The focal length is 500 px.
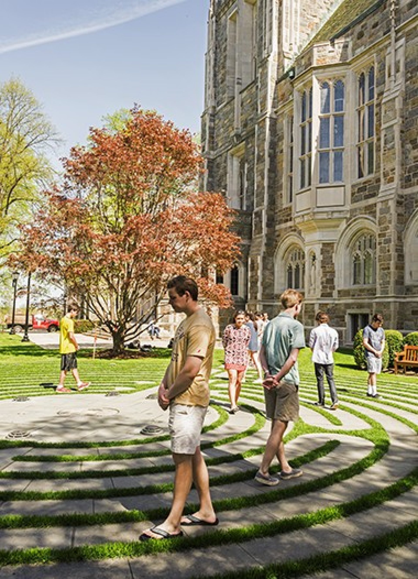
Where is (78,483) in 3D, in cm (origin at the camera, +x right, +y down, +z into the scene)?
(-122, 180, 465)

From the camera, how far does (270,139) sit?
2664cm

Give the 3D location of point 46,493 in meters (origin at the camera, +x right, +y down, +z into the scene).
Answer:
(-1.39, 1.75, 4.29)

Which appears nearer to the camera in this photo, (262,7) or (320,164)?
(320,164)

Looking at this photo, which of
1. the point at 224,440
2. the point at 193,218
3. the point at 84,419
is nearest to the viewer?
the point at 224,440

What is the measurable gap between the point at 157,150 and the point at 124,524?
52.7ft

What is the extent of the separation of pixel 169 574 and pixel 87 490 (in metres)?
1.59

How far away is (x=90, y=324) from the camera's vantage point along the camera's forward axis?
1626 inches

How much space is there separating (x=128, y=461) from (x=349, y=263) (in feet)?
58.5

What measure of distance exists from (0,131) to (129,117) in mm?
12378

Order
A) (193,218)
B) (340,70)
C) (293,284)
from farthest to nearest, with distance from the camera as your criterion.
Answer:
(293,284) > (340,70) > (193,218)

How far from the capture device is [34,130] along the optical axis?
29688 mm

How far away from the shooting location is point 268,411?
16.4 feet

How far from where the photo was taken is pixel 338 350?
19.9 m

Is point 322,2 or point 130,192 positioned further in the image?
point 322,2

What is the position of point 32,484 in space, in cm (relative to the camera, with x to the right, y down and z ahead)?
(-162, 179, 459)

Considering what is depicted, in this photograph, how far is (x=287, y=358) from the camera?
16.2 ft

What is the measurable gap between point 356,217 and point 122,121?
24722 mm

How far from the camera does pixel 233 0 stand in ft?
108

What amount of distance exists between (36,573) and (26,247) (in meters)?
16.0

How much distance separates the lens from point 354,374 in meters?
14.8

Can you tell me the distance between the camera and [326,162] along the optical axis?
870 inches

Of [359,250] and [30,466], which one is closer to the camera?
[30,466]
